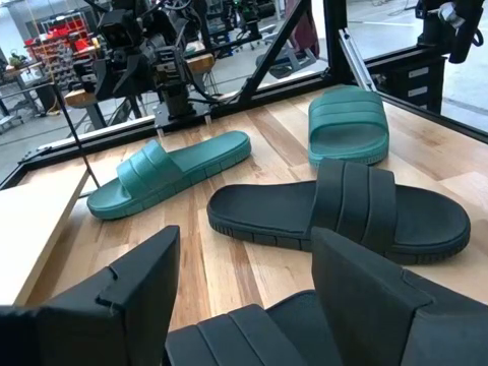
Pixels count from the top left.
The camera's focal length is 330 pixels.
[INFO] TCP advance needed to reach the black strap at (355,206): 166 millimeters.
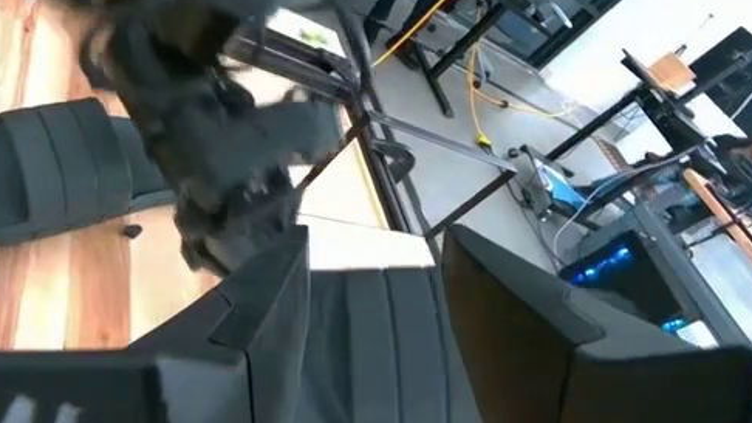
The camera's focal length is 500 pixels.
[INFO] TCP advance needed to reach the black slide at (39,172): 215 millimeters.
